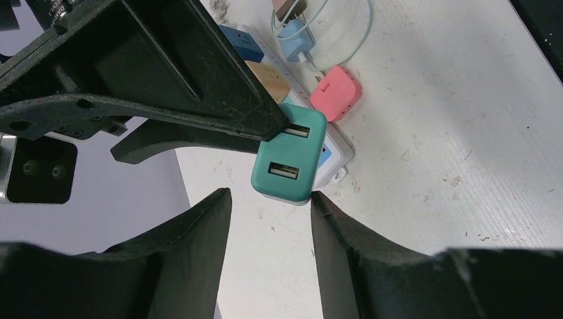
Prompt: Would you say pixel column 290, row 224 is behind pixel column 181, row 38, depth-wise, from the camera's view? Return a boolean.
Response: true

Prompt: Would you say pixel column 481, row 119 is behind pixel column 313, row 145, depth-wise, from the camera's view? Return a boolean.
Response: true

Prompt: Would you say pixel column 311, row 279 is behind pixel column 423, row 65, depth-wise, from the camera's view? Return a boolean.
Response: true

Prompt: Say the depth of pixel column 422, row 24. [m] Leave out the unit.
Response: 0.312

